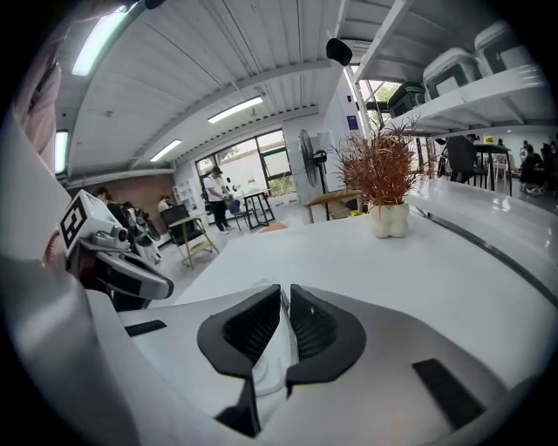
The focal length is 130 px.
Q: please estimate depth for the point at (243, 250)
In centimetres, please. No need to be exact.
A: 38 centimetres
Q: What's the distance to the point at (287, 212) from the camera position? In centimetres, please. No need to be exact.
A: 338 centimetres
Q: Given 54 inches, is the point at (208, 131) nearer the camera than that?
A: nope
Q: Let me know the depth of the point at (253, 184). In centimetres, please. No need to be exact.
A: 424 centimetres
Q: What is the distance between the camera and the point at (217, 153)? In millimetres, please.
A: 4061 millimetres
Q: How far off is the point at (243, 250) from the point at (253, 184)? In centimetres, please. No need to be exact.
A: 420 centimetres
